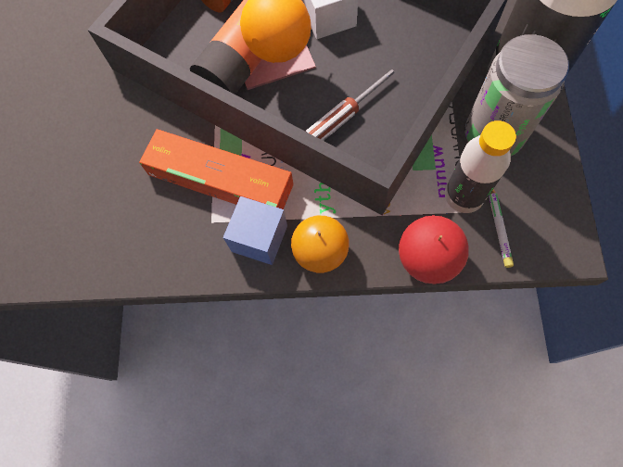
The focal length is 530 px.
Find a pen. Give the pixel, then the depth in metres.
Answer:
(501, 230), 0.592 metres

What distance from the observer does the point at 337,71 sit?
0.677 metres

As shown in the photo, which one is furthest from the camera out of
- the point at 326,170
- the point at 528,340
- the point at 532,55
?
the point at 528,340

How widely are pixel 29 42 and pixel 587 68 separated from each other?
1.070 meters

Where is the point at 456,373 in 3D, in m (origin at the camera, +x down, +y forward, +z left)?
(0.374, 1.422, -0.387)

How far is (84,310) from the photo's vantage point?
1278 mm

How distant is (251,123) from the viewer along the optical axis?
593mm

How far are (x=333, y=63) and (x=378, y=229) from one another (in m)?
0.230

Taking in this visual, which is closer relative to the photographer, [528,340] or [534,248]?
[534,248]

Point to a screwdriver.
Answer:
(342, 112)

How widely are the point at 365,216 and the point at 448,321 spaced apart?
0.948m

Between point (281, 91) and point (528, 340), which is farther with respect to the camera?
point (528, 340)

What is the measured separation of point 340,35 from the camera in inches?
27.36

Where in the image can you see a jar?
(520, 87)

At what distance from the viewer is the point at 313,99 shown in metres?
0.664

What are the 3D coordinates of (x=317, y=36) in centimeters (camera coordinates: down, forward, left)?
(-25.4, 68.9, -0.8)

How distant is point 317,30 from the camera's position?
678mm

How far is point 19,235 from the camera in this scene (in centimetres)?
62.3

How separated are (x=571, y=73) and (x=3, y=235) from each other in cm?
118.7

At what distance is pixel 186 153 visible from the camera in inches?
24.02

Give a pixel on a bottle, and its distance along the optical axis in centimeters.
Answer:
[480, 167], 51.4 centimeters
